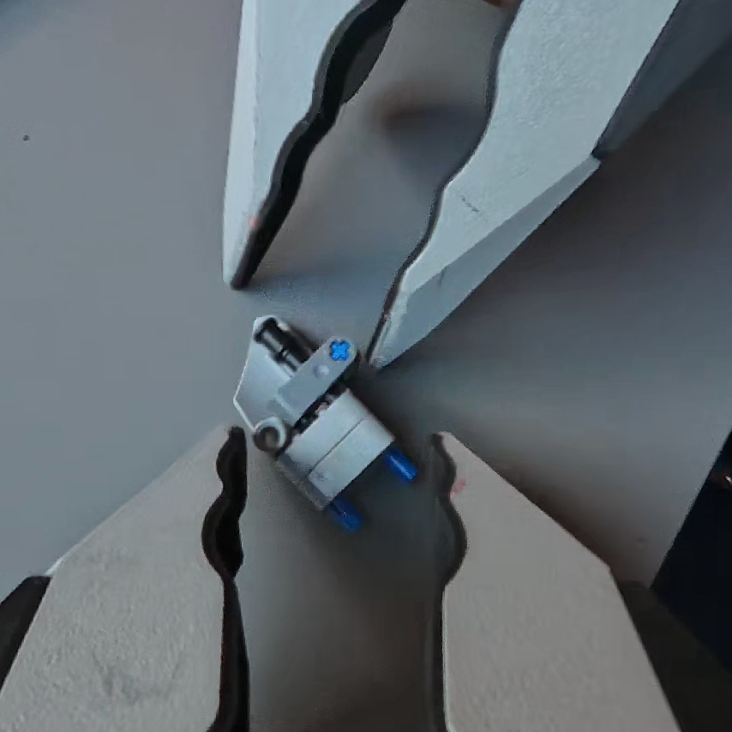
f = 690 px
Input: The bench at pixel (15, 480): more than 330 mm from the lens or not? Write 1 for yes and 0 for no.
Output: 0
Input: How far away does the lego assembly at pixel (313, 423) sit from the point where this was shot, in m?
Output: about 0.149 m
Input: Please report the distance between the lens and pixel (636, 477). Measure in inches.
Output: about 6.8 in
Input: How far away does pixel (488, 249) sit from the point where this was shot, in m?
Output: about 0.152 m
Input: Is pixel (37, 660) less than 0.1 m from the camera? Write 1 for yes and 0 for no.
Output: 1
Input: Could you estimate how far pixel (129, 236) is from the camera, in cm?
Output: about 18.0 cm
